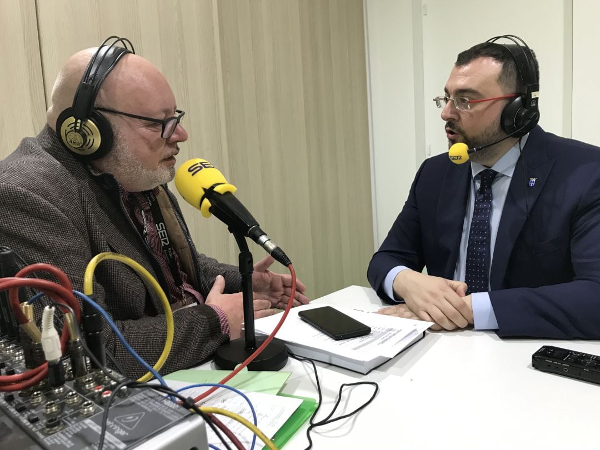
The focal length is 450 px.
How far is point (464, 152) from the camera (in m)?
1.456
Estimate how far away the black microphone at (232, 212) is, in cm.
90.5
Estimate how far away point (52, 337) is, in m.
0.479
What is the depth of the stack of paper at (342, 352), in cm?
98.2
